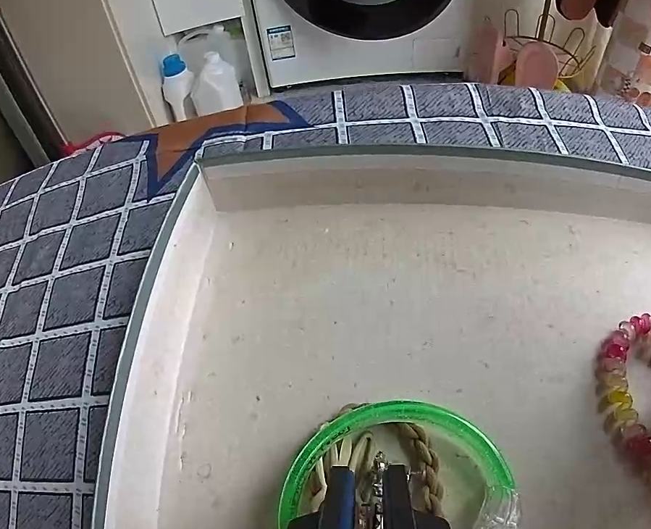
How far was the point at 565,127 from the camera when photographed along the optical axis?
0.25 meters

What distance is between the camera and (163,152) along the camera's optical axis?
26.7 cm

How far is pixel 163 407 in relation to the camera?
160mm

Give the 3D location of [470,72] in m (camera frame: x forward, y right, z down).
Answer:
(1.212, 0.408, -0.598)

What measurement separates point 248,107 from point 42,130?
93.7 centimetres

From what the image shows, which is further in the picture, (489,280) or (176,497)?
(489,280)

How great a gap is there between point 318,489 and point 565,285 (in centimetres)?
13.3

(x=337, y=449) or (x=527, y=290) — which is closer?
(x=337, y=449)

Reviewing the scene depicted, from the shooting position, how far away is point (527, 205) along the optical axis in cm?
20.3

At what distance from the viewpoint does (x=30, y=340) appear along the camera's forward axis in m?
0.20

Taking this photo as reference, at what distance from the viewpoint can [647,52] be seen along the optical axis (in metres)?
0.66

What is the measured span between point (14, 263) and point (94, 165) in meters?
0.08

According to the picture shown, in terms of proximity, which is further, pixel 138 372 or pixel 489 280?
pixel 489 280

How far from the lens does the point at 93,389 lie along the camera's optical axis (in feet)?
0.58

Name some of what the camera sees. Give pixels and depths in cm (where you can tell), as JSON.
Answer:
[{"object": "small silver metal trinket", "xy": [376, 514]}, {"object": "wire rack", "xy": [555, 36]}, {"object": "shallow cream tray", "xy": [438, 275], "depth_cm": 18.5}, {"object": "cloth", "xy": [2, 334], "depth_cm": 20.8}, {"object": "green bangle", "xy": [463, 436]}]

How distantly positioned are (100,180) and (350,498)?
257 mm

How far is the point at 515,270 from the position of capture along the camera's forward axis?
182 millimetres

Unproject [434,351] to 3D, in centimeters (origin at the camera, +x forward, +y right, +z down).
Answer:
(16.4, 4.1, 3.3)
